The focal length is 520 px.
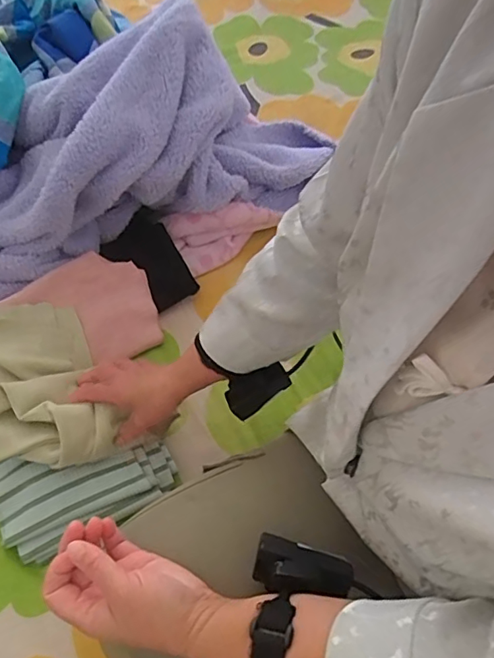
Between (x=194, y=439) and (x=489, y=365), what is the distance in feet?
1.37

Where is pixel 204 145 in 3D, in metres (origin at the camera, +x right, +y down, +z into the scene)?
(-0.064, -0.254, 0.717)

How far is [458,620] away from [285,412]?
385 millimetres

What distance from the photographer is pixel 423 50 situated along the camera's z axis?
0.858ft

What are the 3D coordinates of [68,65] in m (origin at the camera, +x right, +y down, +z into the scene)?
(-0.271, -0.395, 0.743)

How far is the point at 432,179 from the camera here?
0.862ft

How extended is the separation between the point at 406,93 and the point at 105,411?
1.397ft

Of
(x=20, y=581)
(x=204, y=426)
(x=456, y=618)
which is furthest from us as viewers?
(x=204, y=426)

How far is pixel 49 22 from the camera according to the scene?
780mm

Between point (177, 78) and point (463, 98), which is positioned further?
point (177, 78)

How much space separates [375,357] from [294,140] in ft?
2.03

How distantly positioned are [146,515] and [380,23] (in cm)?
120.6

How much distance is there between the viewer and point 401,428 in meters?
0.33

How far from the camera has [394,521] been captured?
0.34m

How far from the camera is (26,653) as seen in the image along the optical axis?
48.3cm

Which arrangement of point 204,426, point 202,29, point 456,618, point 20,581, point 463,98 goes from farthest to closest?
point 202,29
point 204,426
point 20,581
point 456,618
point 463,98

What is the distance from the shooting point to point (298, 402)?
27.33 inches

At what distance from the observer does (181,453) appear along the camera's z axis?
24.21 inches

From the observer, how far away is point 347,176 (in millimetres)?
370

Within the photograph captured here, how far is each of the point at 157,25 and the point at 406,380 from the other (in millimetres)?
608

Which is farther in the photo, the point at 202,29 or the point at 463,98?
the point at 202,29

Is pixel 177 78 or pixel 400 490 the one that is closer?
pixel 400 490

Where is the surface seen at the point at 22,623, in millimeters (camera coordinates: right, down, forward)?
(-231, 302, 496)
